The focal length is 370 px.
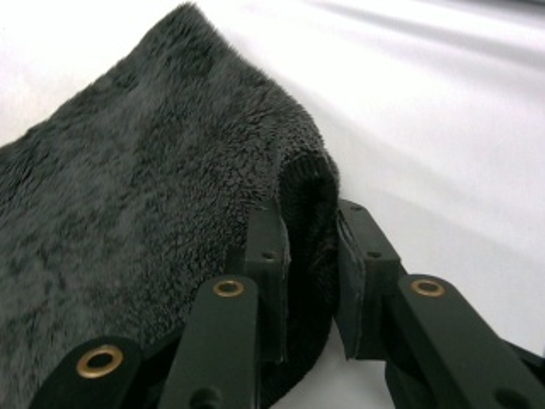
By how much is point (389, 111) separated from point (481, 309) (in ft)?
0.253

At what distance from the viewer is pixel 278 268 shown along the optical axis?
0.074 m

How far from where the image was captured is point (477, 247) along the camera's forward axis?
11.3 centimetres

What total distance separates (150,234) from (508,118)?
0.430ft

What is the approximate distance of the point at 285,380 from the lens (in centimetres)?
8.9

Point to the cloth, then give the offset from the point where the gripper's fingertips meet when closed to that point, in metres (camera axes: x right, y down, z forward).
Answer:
(125, 213), offset (-0.065, -0.003, 0.028)

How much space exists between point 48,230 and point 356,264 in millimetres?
133

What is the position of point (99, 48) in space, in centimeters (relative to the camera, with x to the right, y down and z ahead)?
(-10.0, -9.0, 21.3)

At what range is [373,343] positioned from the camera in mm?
77

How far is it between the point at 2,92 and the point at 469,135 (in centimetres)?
25.2

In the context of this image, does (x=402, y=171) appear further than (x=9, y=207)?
No

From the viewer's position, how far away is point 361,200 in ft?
0.426

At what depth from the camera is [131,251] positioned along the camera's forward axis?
127 millimetres

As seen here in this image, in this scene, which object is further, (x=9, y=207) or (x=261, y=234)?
(x=9, y=207)

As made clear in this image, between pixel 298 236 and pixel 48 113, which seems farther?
pixel 48 113

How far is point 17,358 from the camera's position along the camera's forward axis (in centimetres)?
11.6

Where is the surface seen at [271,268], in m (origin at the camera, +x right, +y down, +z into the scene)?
(0.000, 0.013, 0.074)

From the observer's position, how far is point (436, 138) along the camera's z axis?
133mm
